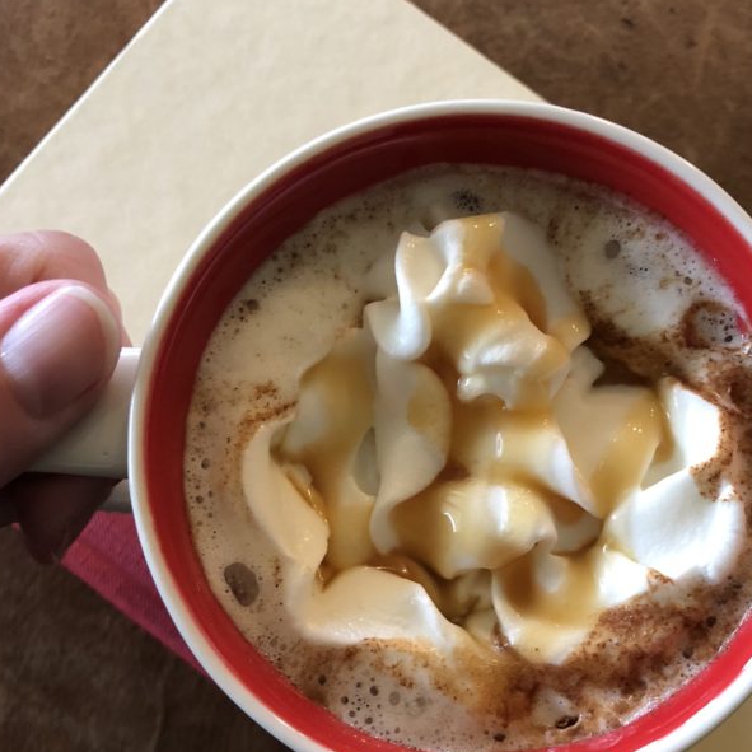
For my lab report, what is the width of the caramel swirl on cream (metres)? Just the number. 0.073
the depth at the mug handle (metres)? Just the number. 0.198
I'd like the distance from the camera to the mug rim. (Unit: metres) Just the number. 0.189
